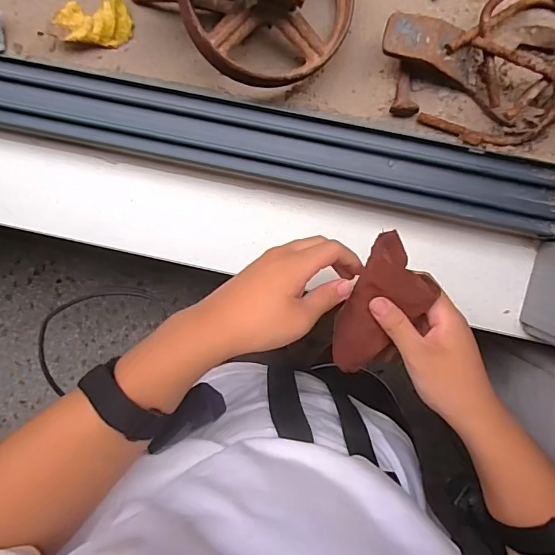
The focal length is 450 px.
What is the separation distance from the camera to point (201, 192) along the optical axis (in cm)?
50.2

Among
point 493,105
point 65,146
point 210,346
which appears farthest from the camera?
point 65,146

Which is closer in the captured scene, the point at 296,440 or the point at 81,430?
the point at 81,430

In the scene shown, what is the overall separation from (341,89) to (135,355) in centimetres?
35.9

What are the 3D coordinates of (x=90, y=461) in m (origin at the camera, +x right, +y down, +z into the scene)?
(-0.143, 0.141, 0.356)

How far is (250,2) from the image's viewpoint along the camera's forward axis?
1.425ft

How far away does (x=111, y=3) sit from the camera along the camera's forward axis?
0.482 m

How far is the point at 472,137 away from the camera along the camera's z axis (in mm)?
468

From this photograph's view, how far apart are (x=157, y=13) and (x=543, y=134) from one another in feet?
1.500

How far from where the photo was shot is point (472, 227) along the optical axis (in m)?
0.477

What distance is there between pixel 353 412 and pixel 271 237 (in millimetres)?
211

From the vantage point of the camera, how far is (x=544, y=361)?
1.780ft

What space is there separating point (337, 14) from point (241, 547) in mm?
488

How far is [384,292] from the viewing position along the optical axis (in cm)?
36.6

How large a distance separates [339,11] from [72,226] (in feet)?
1.256

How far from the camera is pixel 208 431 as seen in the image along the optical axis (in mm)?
445

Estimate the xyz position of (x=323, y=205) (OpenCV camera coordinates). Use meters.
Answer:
(0.052, -0.081, 0.494)

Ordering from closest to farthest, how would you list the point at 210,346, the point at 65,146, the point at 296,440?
the point at 210,346, the point at 296,440, the point at 65,146

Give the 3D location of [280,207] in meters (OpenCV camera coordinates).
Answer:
(0.003, -0.079, 0.498)

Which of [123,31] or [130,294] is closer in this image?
[123,31]

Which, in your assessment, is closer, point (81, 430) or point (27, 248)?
point (81, 430)

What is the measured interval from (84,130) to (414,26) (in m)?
0.381

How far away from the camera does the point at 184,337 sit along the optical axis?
1.077ft
